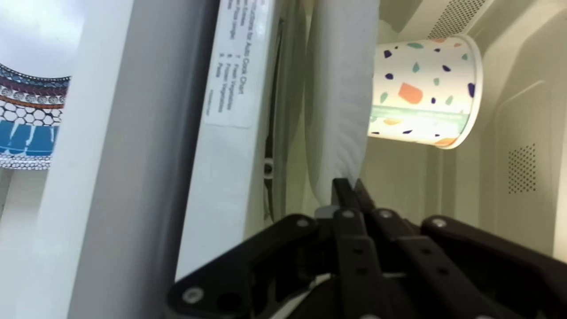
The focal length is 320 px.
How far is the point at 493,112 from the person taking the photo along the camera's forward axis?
13.80 inches

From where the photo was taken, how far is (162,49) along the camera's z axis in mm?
154

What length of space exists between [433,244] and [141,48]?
0.440 ft

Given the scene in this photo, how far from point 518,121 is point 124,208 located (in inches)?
13.55

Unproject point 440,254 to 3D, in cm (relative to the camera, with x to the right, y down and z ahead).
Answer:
(4.5, 2.8, 9.5)

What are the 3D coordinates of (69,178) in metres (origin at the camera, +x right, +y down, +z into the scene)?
(-0.077, 0.007, 0.116)

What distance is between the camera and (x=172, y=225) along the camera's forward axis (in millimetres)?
180

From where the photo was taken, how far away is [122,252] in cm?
13.5

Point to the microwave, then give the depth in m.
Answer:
[491,195], 0.345 m

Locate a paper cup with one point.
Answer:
(421,90)

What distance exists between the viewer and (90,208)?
115mm

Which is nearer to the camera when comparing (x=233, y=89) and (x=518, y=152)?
(x=233, y=89)

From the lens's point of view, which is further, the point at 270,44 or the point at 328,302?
the point at 270,44

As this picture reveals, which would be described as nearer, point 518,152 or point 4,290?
point 518,152

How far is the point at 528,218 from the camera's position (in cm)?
28.5

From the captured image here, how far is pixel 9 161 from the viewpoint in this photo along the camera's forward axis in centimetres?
42.7

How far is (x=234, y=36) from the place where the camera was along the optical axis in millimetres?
172

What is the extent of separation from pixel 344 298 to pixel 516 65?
34.9cm

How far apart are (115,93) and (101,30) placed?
0.087ft

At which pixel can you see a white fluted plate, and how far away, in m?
[343,79], 0.158 m
